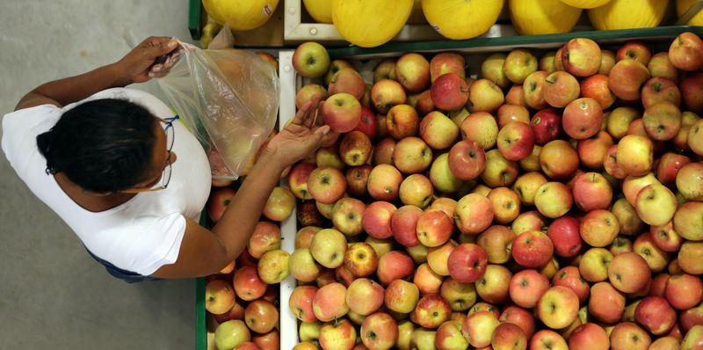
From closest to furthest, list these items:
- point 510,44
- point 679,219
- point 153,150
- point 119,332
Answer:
point 153,150, point 679,219, point 510,44, point 119,332

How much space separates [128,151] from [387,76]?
3.80 feet

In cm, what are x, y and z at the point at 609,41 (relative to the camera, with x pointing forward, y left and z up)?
(212, -86, 44)

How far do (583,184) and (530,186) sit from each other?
6.8 inches

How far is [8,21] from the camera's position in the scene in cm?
291

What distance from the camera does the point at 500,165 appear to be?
2.10 meters

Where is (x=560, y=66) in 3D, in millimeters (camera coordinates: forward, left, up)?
(2100, -687, 357)

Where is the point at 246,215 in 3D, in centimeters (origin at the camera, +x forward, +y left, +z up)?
(188, 31, -12)

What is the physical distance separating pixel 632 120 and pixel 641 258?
0.45 m

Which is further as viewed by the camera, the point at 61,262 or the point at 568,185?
the point at 61,262

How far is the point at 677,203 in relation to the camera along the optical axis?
1844 mm

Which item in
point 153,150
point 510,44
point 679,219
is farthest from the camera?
point 510,44

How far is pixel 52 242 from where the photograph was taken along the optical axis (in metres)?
2.81

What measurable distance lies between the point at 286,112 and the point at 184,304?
3.40 ft

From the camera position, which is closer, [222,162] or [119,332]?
[222,162]

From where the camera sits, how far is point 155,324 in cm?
276

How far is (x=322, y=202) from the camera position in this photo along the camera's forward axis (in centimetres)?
219

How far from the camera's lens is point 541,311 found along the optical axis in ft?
6.23

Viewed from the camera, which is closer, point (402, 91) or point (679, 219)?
point (679, 219)

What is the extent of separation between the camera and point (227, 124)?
2209 millimetres

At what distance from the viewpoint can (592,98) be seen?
6.68 feet

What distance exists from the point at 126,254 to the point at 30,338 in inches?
59.9

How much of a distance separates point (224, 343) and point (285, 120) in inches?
32.0
